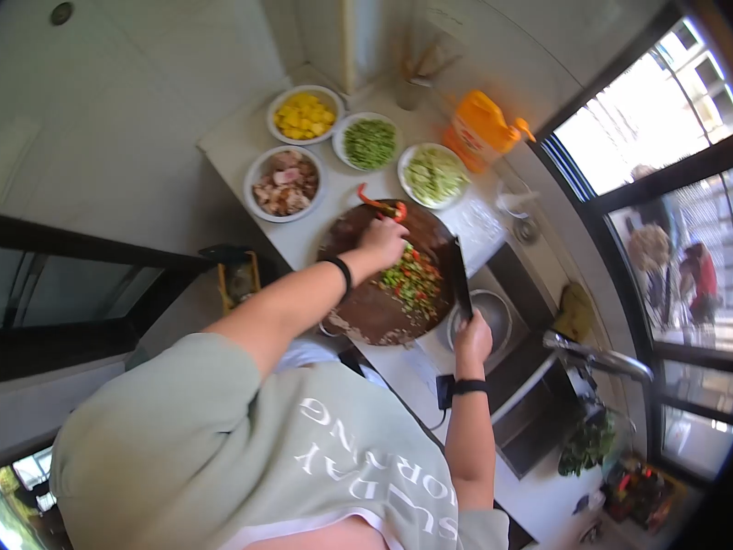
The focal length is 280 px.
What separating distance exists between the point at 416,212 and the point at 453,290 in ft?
0.65

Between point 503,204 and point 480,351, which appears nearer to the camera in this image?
point 480,351

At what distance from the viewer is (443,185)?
64.4 cm

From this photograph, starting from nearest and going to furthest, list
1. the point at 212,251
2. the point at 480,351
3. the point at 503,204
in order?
1. the point at 480,351
2. the point at 503,204
3. the point at 212,251

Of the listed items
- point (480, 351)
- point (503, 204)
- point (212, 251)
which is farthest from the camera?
point (212, 251)

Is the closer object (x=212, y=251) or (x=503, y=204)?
(x=503, y=204)

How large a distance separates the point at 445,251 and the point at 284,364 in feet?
1.40

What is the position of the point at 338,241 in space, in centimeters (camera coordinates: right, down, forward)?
(-6.2, -7.5, 62.2)

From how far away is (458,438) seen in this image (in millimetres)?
376

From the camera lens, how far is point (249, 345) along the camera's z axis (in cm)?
28.4

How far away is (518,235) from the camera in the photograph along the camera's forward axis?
67.3cm

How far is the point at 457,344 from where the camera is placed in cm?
49.8

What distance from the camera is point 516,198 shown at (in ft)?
2.13

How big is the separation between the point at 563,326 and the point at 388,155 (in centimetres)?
64.8

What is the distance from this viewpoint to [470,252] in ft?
2.15

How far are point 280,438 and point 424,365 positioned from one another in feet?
1.73

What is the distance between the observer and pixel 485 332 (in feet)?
1.63

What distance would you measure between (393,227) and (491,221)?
29.9 centimetres

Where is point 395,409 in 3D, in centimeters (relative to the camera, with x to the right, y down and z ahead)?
(4.4, 18.5, 35.6)

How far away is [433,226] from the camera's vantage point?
63.8 centimetres

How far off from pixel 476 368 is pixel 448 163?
473 millimetres

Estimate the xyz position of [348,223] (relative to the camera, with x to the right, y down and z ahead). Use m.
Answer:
(-0.040, -0.116, 0.628)
